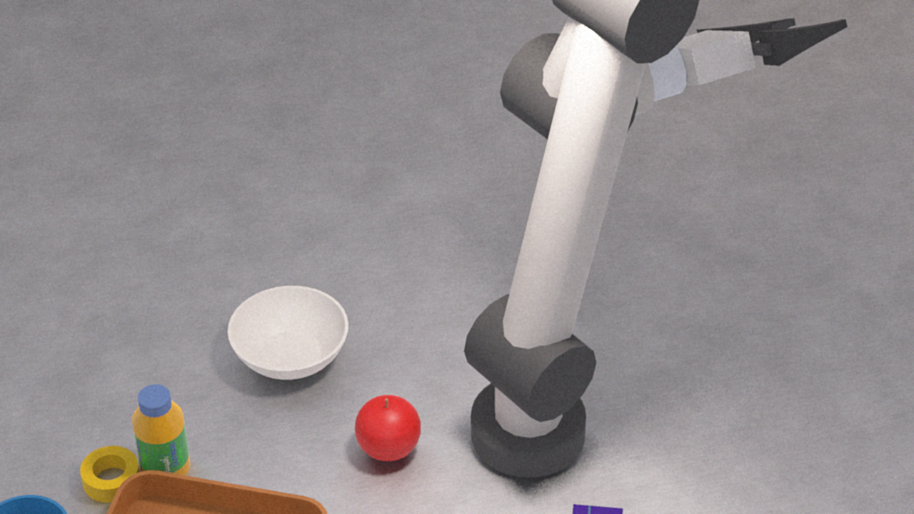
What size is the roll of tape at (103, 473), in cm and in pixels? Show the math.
True size ≈ 5.8 cm
Edge pixels: (85, 493), (126, 449)
Size in pixels = √((126 − 85)² + (493 − 449)²) = 60 px
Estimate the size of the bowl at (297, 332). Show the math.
True size ≈ 11.9 cm
Edge pixels: (228, 332), (346, 332)
Size in pixels = 346 − 228 = 118 px
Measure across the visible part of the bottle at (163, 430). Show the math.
True size ≈ 4.7 cm
Edge pixels: (134, 435), (184, 427)
Size in pixels = √((184 − 134)² + (435 − 427)²) = 51 px
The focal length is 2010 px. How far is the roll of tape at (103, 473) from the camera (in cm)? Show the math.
Distance from the camera = focal length × true size / size in pixels = 2010 × 5.8 / 60 = 194.3 cm
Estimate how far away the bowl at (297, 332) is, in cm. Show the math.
Distance from the camera = focal length × true size / size in pixels = 2010 × 11.9 / 118 = 202.7 cm
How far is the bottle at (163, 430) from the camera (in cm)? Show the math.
Distance from the camera = focal length × true size / size in pixels = 2010 × 4.7 / 51 = 185.2 cm
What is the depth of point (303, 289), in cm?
205.1
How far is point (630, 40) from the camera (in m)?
1.632
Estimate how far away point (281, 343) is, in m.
2.045
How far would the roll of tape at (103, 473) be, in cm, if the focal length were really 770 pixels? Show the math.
Distance from the camera = focal length × true size / size in pixels = 770 × 5.8 / 60 = 74.4 cm
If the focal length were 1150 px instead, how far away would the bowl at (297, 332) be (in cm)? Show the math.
Distance from the camera = focal length × true size / size in pixels = 1150 × 11.9 / 118 = 116.0 cm
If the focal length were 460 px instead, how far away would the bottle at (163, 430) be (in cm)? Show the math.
Distance from the camera = focal length × true size / size in pixels = 460 × 4.7 / 51 = 42.4 cm
